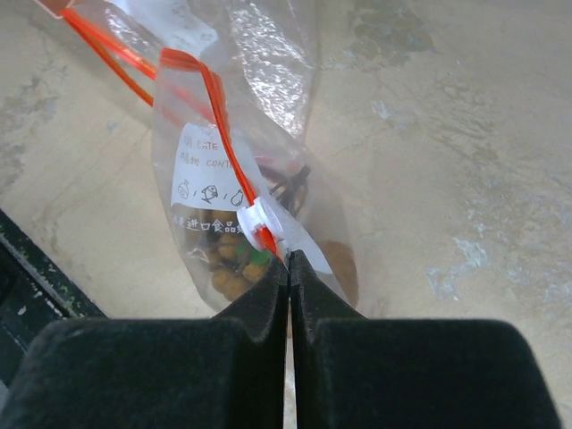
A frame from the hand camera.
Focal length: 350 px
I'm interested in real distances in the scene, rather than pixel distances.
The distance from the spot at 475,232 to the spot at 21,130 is 578 mm.
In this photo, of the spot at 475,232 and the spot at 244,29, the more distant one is the spot at 244,29.
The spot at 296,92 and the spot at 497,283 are 270 mm apart.
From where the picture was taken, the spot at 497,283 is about 303 mm away.
